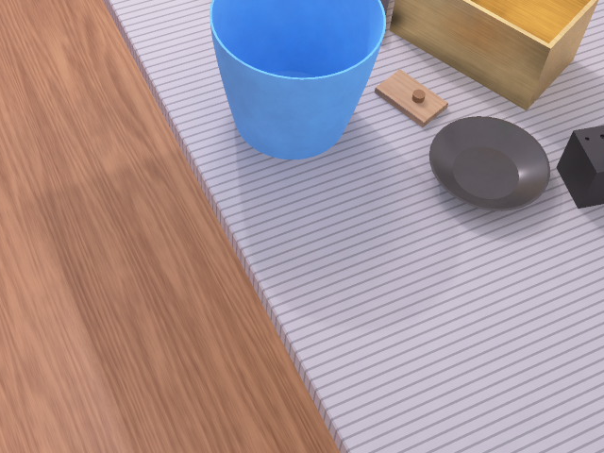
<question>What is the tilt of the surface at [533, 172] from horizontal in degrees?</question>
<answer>37</answer>
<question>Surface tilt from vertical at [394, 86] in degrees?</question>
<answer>90</answer>
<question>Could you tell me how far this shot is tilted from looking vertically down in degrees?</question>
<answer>35</answer>
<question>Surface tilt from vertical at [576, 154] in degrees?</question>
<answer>0</answer>
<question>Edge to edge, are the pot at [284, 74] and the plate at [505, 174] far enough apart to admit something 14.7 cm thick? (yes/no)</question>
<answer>No.</answer>
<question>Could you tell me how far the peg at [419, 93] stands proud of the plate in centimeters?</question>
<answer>0.9</answer>
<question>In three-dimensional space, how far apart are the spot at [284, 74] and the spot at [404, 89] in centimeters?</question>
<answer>15.0</answer>
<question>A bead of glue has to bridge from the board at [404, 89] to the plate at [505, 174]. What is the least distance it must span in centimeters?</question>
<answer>3.0</answer>
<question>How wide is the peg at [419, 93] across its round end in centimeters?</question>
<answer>1.5</answer>
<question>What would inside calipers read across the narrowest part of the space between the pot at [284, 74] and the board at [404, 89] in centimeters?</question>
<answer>4.3</answer>
